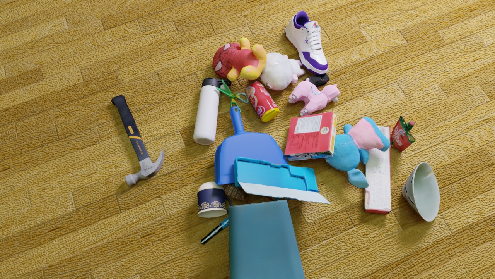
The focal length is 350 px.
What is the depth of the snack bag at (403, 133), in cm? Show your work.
Edges: (401, 115), (401, 152)
Physical size across the view ≈ 10.9 cm
Size in the image = 152 - 115 = 37 px
Depth = focal length * physical size / size in the image = 350 * 10.9 / 37 = 103.1 cm
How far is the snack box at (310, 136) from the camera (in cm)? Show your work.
Edges: (287, 136), (335, 136)
Physical size across the view ≈ 14.6 cm
Size in the image = 335 - 287 = 48 px
Depth = focal length * physical size / size in the image = 350 * 14.6 / 48 = 106.5 cm
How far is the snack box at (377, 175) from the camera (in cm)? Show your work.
Edges: (379, 126), (379, 213)
Physical size across the view ≈ 26.7 cm
Size in the image = 213 - 126 = 87 px
Depth = focal length * physical size / size in the image = 350 * 26.7 / 87 = 107.4 cm
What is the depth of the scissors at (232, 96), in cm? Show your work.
Edges: (222, 83), (248, 100)
Physical size across the view ≈ 10.6 cm
Size in the image = sqrt((248 - 222)^2 + (100 - 83)^2) = 31 px
Depth = focal length * physical size / size in the image = 350 * 10.6 / 31 = 119.7 cm
